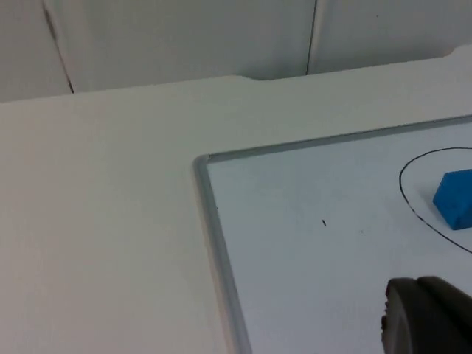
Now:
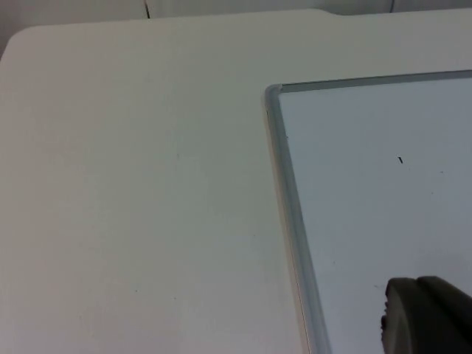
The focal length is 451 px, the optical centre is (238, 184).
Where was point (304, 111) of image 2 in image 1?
[232, 180]
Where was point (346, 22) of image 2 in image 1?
[266, 87]
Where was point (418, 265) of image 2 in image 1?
[347, 330]
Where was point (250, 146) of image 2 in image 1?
[181, 220]
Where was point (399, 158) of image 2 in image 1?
[322, 221]
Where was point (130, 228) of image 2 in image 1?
[60, 323]
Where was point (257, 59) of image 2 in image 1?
[184, 129]
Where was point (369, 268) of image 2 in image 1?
[302, 339]
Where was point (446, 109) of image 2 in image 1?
[362, 169]
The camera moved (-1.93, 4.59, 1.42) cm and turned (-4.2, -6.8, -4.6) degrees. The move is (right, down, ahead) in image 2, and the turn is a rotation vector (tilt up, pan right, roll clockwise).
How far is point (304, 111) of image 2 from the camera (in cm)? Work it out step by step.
In image 1: (232, 180)
Lens distortion: small
Corrected for the turn = (232, 180) rotated by (4.2, 6.8, 4.6) degrees = (287, 148)
Shift in y = 148 - 111 = 37 px
Pixels from centre = 148 - 184 = -36 px
Depth = (focal length * move down - pixels from centre * move ahead) / shift = (451 * 4.59 - (-36) * 1.42) / 37 = (2070.09 - (-51.12)) / 37 = 2121.21 / 37 = 57.3 cm
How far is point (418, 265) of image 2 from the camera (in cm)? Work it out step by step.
In image 1: (347, 330)
Lens distortion: small
Corrected for the turn = (347, 330) rotated by (4.2, 6.8, 4.6) degrees = (391, 309)
Shift in y = 309 - 265 = 44 px
Pixels from centre = 309 - 184 = 125 px
Depth = (focal length * move down - pixels from centre * move ahead) / shift = (451 * 4.59 - 125 * 1.42) / 44 = (2070.09 - 177.5) / 44 = 1892.59 / 44 = 43.0 cm
